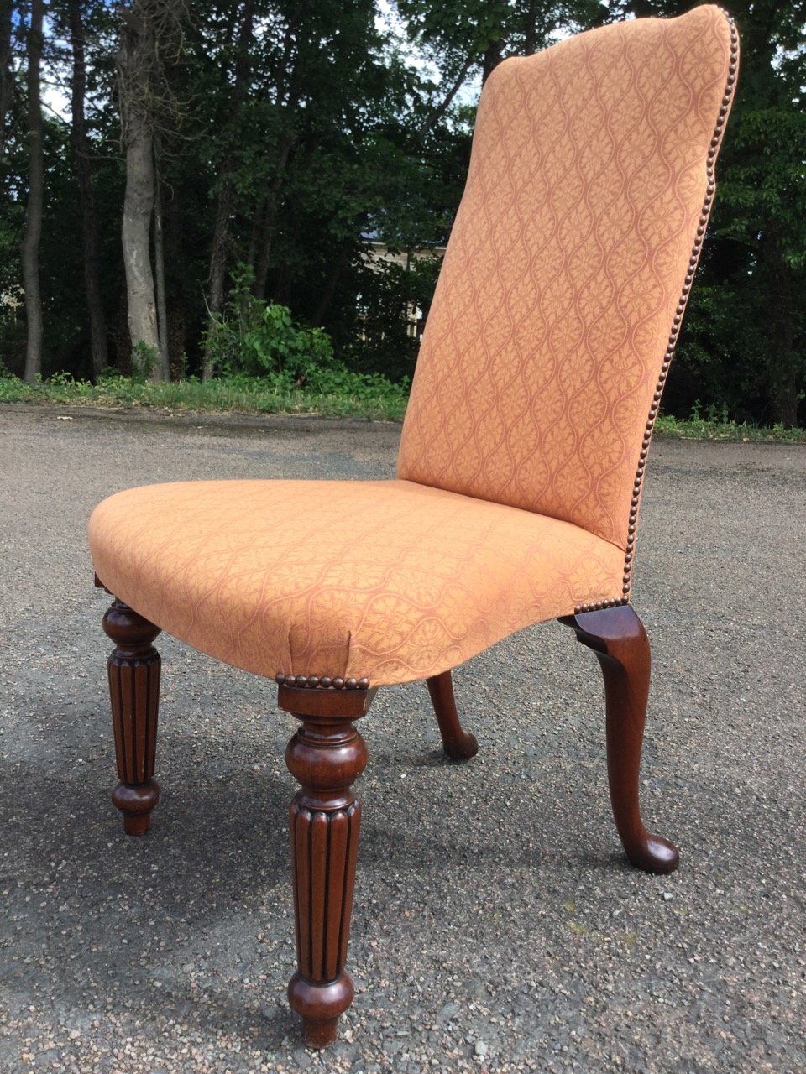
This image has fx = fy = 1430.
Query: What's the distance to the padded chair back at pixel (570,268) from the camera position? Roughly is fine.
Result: 1.6 metres
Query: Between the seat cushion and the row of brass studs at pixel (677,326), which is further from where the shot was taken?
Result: the row of brass studs
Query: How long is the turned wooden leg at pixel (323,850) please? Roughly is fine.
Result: 0.3 metres
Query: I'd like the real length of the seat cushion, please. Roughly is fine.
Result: 0.5 metres
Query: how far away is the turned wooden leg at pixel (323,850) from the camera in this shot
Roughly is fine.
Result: 1.3 metres
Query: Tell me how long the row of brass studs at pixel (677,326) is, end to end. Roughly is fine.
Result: 0.6 metres
